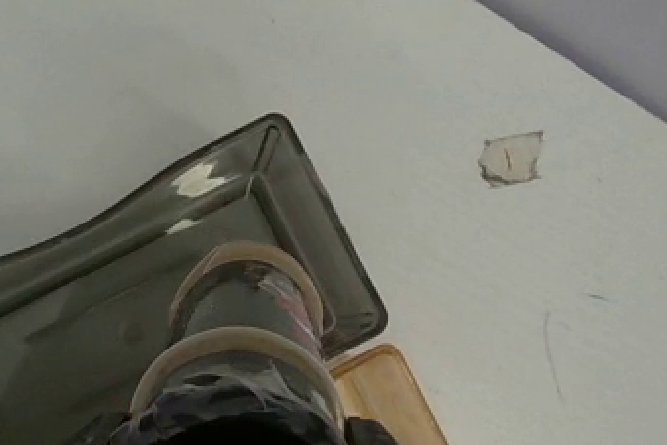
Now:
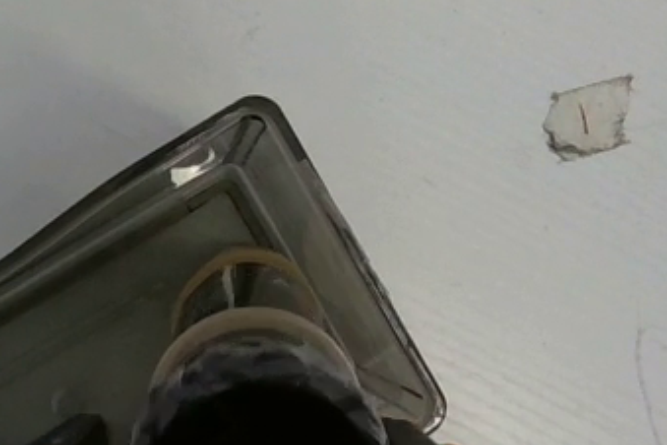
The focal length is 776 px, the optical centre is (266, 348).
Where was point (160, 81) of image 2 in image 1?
[211, 114]
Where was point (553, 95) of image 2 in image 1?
[486, 141]
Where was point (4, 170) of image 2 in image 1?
[100, 166]
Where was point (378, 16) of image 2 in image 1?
[364, 80]
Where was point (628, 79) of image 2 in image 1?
[540, 134]
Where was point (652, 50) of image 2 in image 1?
[557, 114]
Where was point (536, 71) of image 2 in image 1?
[473, 124]
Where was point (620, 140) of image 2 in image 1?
[534, 176]
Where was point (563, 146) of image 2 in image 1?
[492, 177]
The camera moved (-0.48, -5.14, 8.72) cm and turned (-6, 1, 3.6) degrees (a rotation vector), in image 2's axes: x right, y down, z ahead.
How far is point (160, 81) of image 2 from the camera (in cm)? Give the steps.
Match in image 1: (211, 114)
Lens distortion: small
With the camera's turn undone = (211, 114) rotated by (6, -1, -3.6) degrees = (177, 26)
Parallax in y = 26 - 81 = -55 px
Pixels from centre = 26 - 348 = -322 px
Depth = (focal length × move down - pixels from centre × move ahead) / parallax = (776 × (-5.14) - (-322) × 8.72) / (-55) = (-3988.64 - (-2807.84)) / (-55) = -1180.8 / (-55) = 21.5 cm
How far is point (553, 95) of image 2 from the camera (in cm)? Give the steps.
Match in image 1: (486, 141)
Lens distortion: small
With the camera's turn undone = (486, 141) rotated by (6, -1, -3.6) degrees = (463, 39)
Parallax in x = 463 - 553 = -90 px
Pixels from centre = 463 - 266 = 197 px
Depth = (focal length × move right - pixels from centre × move ahead) / parallax = (776 × (-0.48) - 197 × 8.72) / (-90) = (-372.48 - 1717.84) / (-90) = -2090.32 / (-90) = 23.2 cm
